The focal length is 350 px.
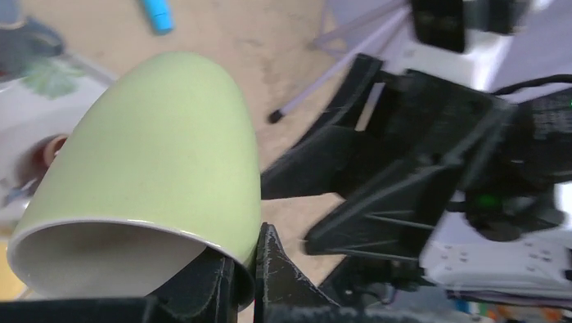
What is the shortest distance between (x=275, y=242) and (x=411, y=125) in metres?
0.14

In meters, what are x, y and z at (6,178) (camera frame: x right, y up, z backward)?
(-0.291, -0.018, -0.348)

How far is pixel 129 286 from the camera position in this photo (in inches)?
5.47

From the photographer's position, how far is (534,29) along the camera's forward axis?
2.118ft

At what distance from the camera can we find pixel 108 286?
13.5cm

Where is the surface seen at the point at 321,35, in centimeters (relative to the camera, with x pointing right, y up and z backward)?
(7.8, 28.2, -79.9)

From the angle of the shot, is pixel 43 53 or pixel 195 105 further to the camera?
pixel 43 53

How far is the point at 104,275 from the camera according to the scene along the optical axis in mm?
136

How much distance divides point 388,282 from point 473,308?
0.45 meters

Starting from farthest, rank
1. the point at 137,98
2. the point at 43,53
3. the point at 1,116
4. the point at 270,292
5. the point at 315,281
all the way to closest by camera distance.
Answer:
the point at 315,281, the point at 43,53, the point at 1,116, the point at 137,98, the point at 270,292

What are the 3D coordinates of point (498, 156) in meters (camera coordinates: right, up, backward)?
(0.148, 0.003, -0.252)

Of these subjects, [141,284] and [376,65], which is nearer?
[141,284]

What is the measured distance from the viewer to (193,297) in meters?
0.07

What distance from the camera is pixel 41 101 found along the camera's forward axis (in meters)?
0.39

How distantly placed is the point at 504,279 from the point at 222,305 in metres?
0.56

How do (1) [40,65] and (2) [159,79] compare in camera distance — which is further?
(1) [40,65]

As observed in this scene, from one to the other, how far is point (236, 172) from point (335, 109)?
0.12 meters

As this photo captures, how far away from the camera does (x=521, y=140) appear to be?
0.24m

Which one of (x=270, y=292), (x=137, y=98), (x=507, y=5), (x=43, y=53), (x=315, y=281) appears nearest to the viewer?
(x=270, y=292)

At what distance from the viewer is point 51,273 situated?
0.393 feet

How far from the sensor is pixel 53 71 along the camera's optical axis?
40.1 centimetres

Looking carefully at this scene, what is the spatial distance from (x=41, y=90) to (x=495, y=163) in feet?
1.50

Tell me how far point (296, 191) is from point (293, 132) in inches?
17.43
